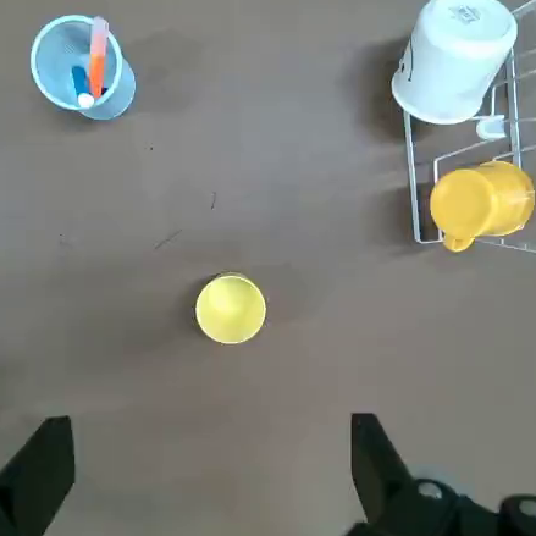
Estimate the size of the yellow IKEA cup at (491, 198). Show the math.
Real size: about 9.7 cm
Opposite edges: (433, 219), (532, 184)
Apparent size = sqrt((532 - 433)^2 + (219 - 184)^2) = 105 px
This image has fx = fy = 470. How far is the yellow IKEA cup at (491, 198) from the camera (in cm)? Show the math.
Distance from the camera = focal length * real size / apparent size = 470 * 9.7 / 105 = 43.4 cm
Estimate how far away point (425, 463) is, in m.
0.631
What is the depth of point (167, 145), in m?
0.568
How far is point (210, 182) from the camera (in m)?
0.576
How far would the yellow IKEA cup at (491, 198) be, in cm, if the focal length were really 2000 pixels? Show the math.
Distance from the camera = focal length * real size / apparent size = 2000 * 9.7 / 105 = 184.8 cm
